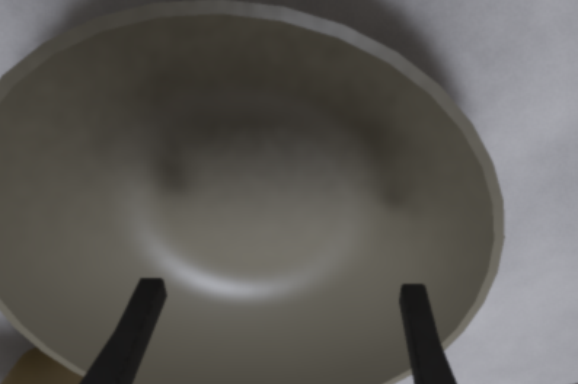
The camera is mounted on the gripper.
In a straight line, how far is the bowl at (229,202) from the fingertips? No need to be exact.
4 cm.
Euclidean distance, fingertips → the surface at (48,291)? No need to be exact.
8 cm.
Horizontal alignment with the surface at (552,53) requires moving which way, left or right?
Right.
Determine the left-right offset of the surface at (316,218) from the fingertips. No need to be exact.
1 cm to the right.
Do the fingers need to come up or go down in the wrist cam's view to aim at the surface at (552,53)?
Up.
